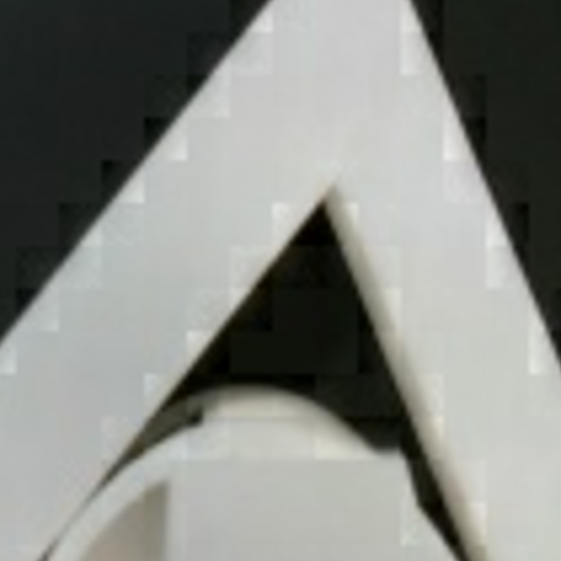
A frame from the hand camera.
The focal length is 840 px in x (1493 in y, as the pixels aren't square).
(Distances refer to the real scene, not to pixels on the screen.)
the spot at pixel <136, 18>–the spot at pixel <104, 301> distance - 43 millimetres
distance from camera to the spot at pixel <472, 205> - 144 millimetres
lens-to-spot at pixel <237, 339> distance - 170 millimetres
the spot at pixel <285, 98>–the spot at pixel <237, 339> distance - 38 millimetres
